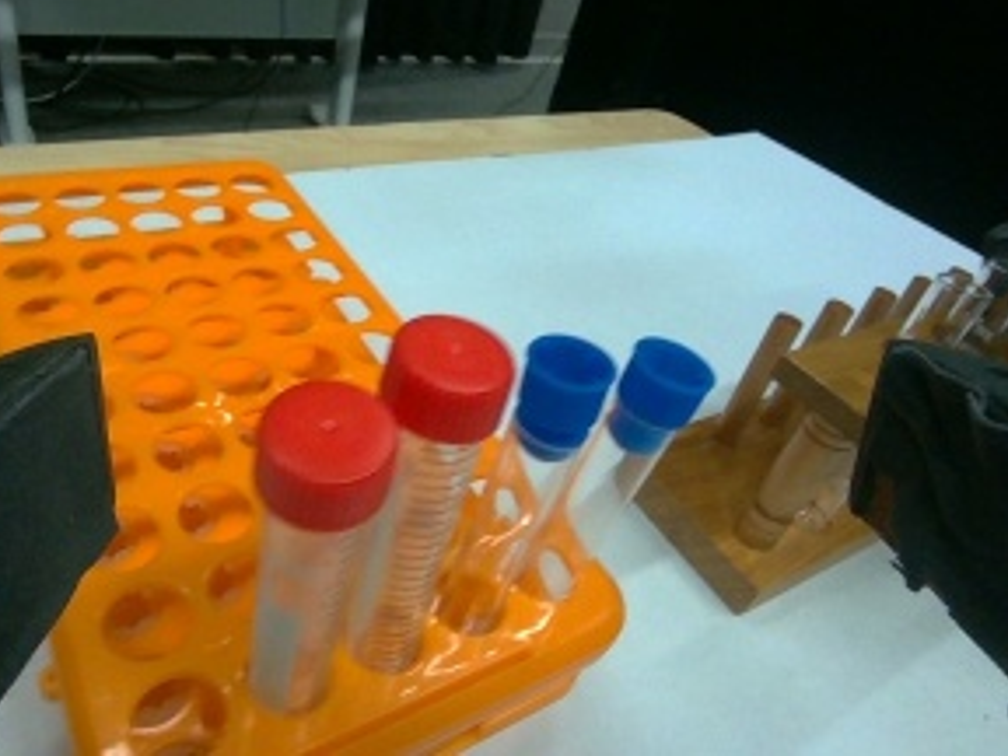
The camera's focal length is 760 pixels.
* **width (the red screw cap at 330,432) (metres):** 0.019
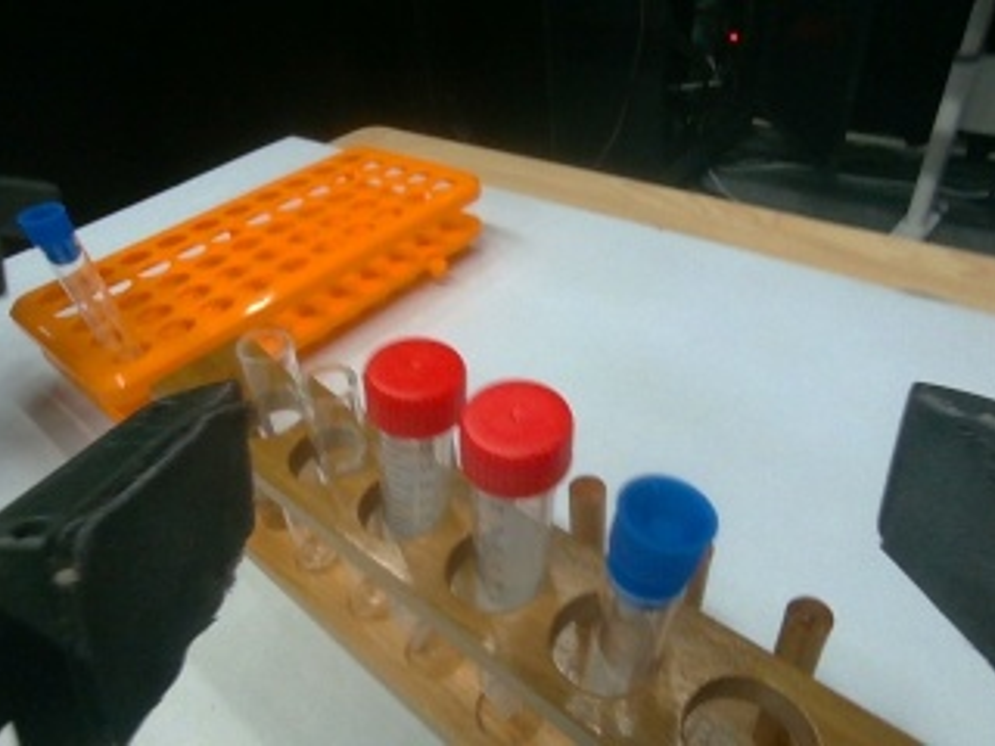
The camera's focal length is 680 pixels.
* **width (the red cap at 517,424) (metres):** 0.019
